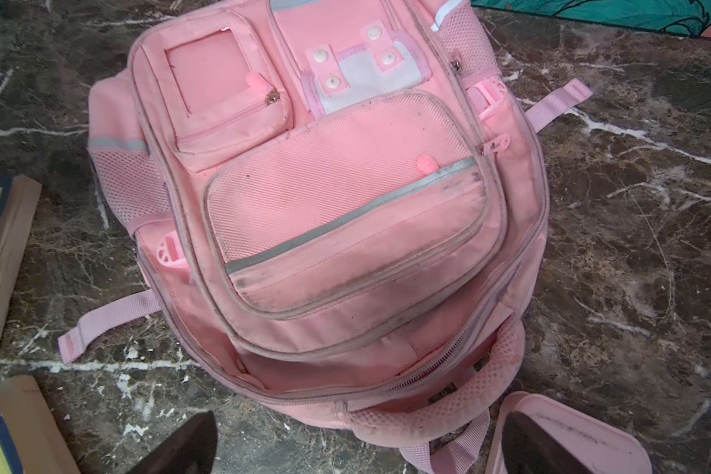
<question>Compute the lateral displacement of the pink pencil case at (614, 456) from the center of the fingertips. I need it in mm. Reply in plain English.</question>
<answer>171 millimetres right, more or less.</answer>
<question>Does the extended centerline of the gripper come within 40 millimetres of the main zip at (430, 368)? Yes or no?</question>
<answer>no</answer>
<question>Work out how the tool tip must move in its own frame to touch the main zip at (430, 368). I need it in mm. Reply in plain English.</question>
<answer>It's 49 millimetres right, 52 millimetres down and 74 millimetres forward.</answer>
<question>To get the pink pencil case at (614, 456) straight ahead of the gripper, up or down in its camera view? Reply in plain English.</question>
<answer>Down from the camera's view.</answer>
